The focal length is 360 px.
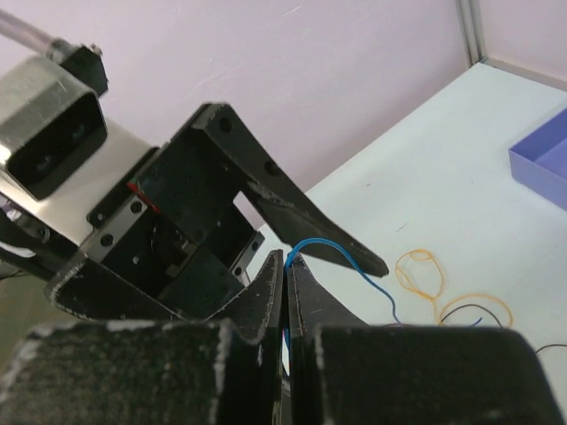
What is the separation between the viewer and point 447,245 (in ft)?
1.941

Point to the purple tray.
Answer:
(552,171)

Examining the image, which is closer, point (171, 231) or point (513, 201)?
point (171, 231)

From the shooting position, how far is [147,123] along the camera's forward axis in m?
0.694

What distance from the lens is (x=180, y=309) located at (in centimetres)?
19.3

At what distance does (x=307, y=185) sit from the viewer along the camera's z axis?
2.980ft

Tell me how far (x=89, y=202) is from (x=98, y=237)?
0.019 metres

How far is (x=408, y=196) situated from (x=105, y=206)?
0.613 metres

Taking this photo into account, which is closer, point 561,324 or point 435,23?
point 561,324

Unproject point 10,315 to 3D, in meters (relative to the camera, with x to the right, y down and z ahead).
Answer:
(-1.492, 0.565, 1.965)

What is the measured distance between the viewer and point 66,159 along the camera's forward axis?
0.155 metres

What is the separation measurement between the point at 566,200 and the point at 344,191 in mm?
394

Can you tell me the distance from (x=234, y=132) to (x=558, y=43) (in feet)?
2.432

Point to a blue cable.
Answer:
(313, 241)

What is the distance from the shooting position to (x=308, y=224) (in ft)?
0.616

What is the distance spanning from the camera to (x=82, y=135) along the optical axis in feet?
0.502

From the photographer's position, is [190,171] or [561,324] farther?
[561,324]

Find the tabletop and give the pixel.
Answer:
[469,149]

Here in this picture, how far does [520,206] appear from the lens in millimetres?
565

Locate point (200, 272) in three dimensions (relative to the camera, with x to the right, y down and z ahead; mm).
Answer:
(-46, 33, 199)
